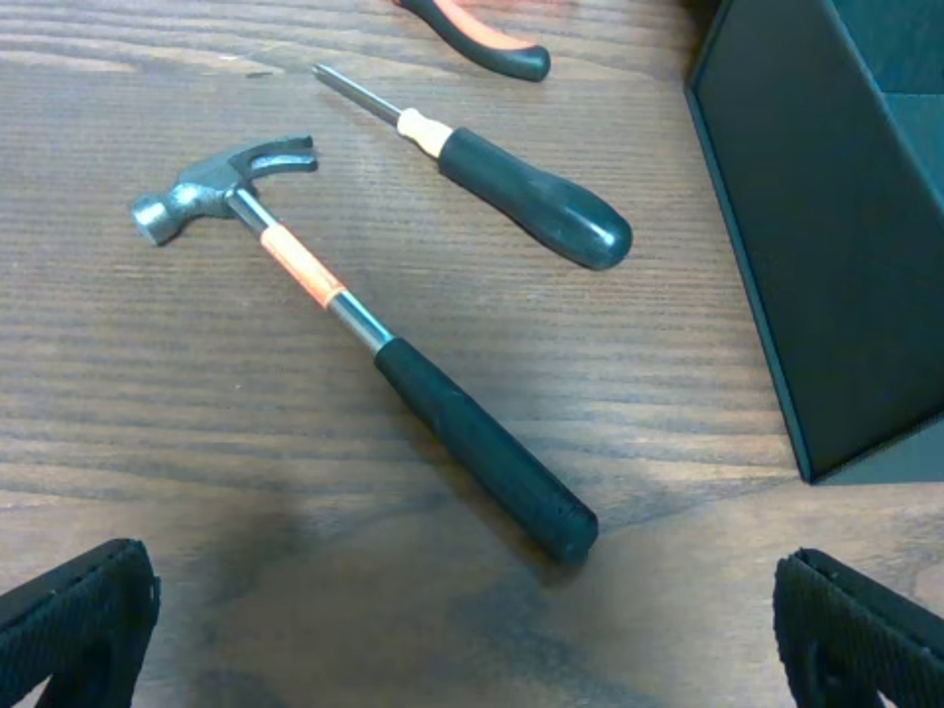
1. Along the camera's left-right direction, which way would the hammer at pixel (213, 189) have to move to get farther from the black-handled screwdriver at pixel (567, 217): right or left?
left
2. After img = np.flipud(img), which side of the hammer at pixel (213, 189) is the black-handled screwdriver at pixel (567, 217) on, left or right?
right
